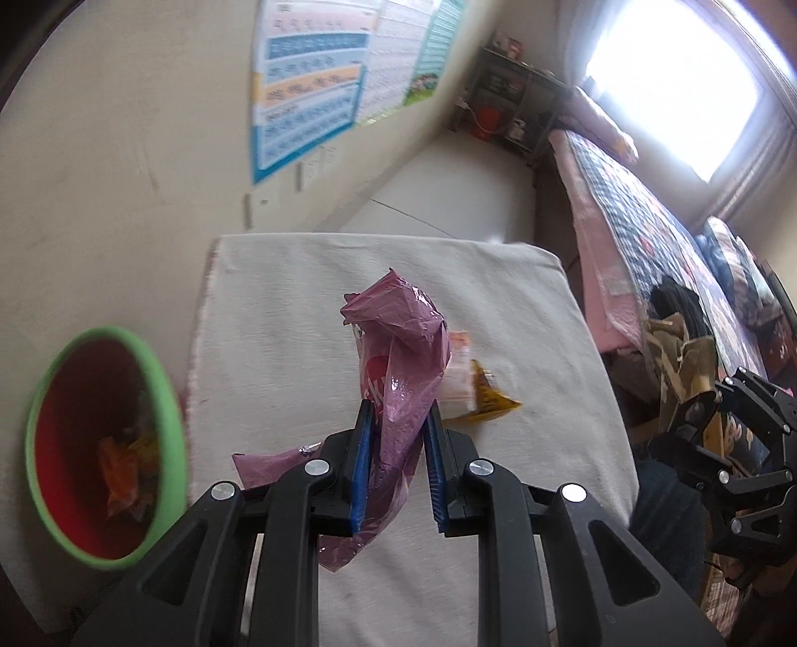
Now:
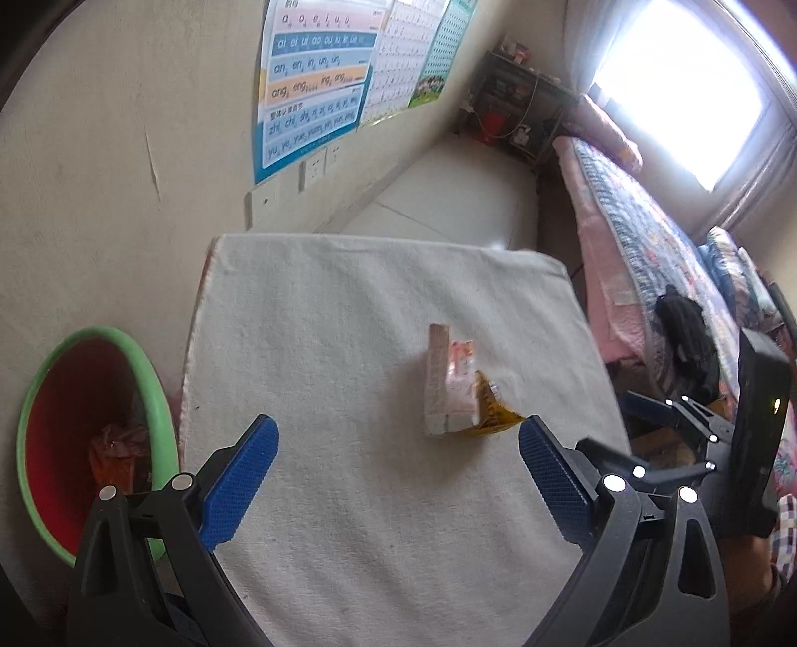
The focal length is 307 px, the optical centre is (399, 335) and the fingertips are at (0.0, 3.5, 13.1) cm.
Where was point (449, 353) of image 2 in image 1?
[445, 342]
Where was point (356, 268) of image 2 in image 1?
[354, 264]
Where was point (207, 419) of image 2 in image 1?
[213, 412]
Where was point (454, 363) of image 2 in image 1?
[450, 352]
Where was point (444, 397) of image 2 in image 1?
[440, 385]
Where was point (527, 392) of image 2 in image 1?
[523, 381]
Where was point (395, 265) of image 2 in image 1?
[392, 260]
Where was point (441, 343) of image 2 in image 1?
[437, 334]
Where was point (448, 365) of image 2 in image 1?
[443, 354]
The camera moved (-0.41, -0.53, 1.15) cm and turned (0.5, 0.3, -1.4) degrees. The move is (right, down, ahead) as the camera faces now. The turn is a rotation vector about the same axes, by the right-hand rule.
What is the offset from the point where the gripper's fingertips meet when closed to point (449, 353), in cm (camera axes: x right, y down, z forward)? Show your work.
Match in image 1: (445, 342)
Lens distortion: small
With the camera's turn undone = (445, 342) rotated by (-0.5, -0.3, 1.4) degrees = (443, 346)
Parallax in y = 346 - 353 = -7 px, too small to triangulate
Depth by eye: about 28.4 cm
Right of the camera = (x - centre x) * depth / focal length = (449 - 399) * 28.4 / 307 = 4.6 cm
Down from the camera = (y - centre y) * depth / focal length = (353 - 335) * 28.4 / 307 = 1.7 cm
From the fingertips = (right, down, depth) - fingertips = (4.6, 1.7, 28.4) - (0.0, 3.5, 13.1) = (4.6, -1.8, 15.3) cm
Between the fingers? no
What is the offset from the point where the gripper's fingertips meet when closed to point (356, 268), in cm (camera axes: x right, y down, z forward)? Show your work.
Match in image 1: (354, 264)
Lens distortion: small
With the camera's turn undone = (354, 264) rotated by (-0.5, -0.3, 1.4) degrees = (354, 266)
Parallax in x = 354 - 356 = -2 px, too small to triangulate
Depth by eye: about 35.1 cm
Right of the camera: about -5.0 cm
Down from the camera: about -7.8 cm
From the fingertips = (right, down, depth) - fingertips = (-5.0, -7.8, 35.1) - (0.0, 3.5, 13.1) = (-5.0, -11.3, 22.0) cm
Between the fingers? no
